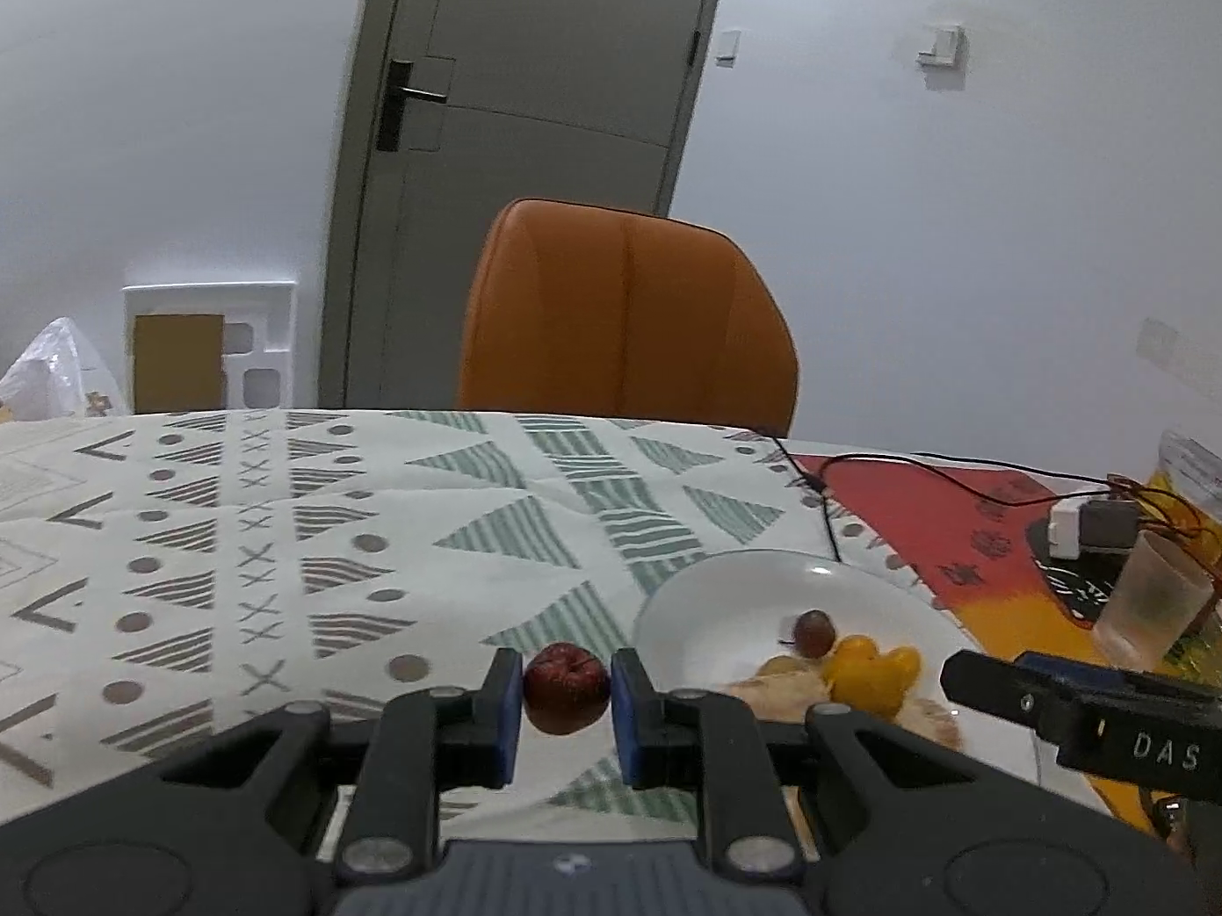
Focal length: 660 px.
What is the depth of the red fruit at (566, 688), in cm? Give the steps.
Physical size ≈ 2.1 cm
Edge pixels: (566, 642), (566, 735)
Size in the image = 735 - 642 = 93 px
Depth = focal length · physical size / size in the image = 660 · 2.1 / 93 = 14.9 cm
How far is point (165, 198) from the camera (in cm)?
120.2
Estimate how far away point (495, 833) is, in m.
0.211
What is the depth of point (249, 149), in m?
1.220
